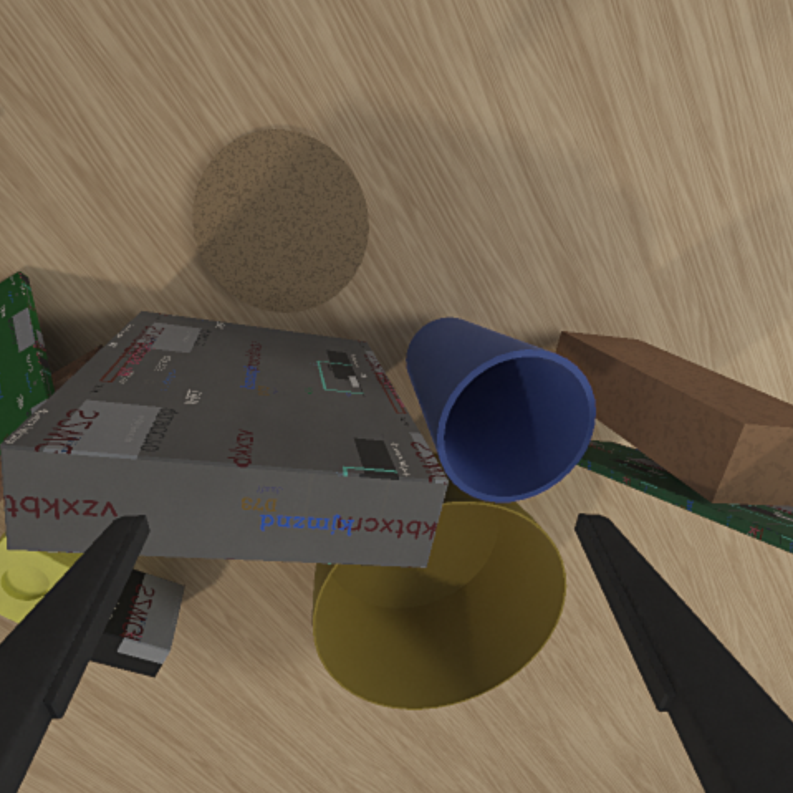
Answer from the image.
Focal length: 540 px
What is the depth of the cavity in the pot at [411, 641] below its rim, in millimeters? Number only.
75
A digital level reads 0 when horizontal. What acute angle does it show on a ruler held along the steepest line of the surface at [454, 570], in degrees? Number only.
0
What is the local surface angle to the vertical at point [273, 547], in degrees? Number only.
90
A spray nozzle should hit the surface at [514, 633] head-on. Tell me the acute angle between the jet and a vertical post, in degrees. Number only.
84
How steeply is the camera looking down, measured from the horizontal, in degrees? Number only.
66
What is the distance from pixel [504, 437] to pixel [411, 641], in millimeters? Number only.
175
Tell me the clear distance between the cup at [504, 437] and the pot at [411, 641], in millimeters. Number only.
20
